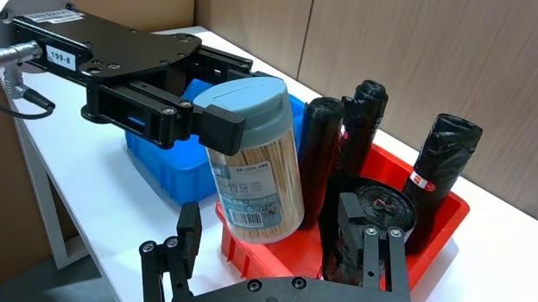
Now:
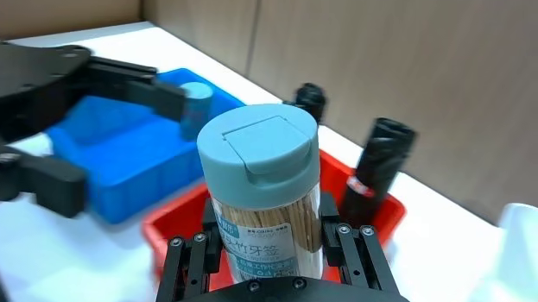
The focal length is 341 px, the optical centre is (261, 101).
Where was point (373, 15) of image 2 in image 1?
[430, 17]
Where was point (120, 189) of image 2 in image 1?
[193, 173]
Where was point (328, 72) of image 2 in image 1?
[381, 74]
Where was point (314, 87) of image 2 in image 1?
[374, 84]
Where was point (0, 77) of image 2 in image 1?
[142, 51]
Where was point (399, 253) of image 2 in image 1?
[460, 251]
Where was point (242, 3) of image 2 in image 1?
[295, 8]
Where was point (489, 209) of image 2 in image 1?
out of view
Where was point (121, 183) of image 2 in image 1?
[194, 168]
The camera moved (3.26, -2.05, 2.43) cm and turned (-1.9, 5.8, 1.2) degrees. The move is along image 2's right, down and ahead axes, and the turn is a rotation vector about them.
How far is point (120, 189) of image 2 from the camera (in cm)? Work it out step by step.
In image 1: (193, 173)
Lens distortion: small
Without the rotation = (193, 173) rotated by (1.9, -5.8, -1.2) degrees = (158, 165)
Parallax in x = 158 - 120 = 38 px
Pixels from centre = 158 - 261 = -103 px
Depth = (focal length × move right - pixels from centre × move ahead) / parallax = (341 × 3.26 - (-103) × 2.43) / 38 = (1111.66 - (-250.29)) / 38 = 1361.95 / 38 = 35.8 cm
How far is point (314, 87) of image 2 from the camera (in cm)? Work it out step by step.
In image 1: (374, 84)
Lens distortion: small
Without the rotation = (374, 84) rotated by (1.9, -5.8, -1.2) degrees = (337, 71)
Parallax in x = 337 - 314 = 23 px
Pixels from centre = 337 - 261 = 76 px
Depth = (focal length × move right - pixels from centre × move ahead) / parallax = (341 × 3.26 - 76 × 2.43) / 23 = (1111.66 - 184.68) / 23 = 926.98 / 23 = 40.3 cm
